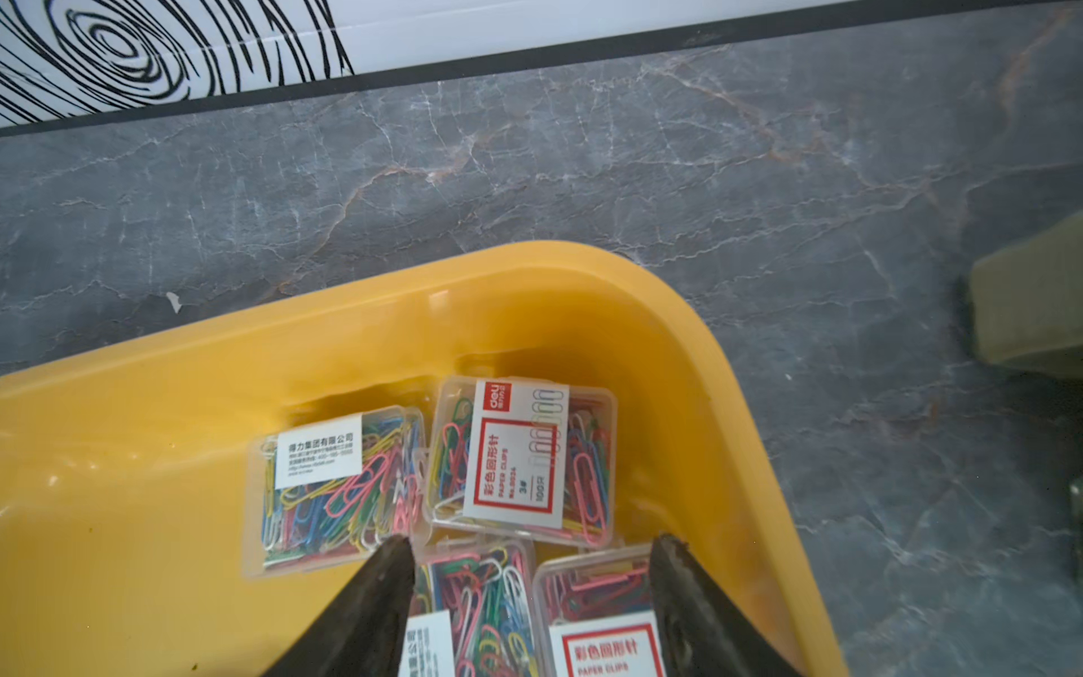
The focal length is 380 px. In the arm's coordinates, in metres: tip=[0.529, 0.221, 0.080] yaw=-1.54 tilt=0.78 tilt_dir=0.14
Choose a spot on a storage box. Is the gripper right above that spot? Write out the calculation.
Storage box: at (351, 306)
Where the gripper would land: (544, 529)
Error right in the picture: about -0.052 m
Error up in the picture: about 0.061 m
Picture right, in the arm's axes = (cos(yaw), sin(yaw)) = (cos(-1.54), sin(-1.54)) = (0.031, -1.000)
Picture up, in the arm's axes = (-sin(yaw), cos(yaw)) = (1.000, 0.031)
Move = error right * picture right + error up * picture up = -0.052 * (0.031, -1.000) + 0.061 * (1.000, 0.031) = (0.059, 0.054) m
New position = tip + move = (0.529, 0.221) + (0.059, 0.054) = (0.588, 0.275) m
Distance to move = sqrt(0.059^2 + 0.054^2) = 0.080 m
Lined up (within 0.02 m)? 0.080 >= 0.02, so no
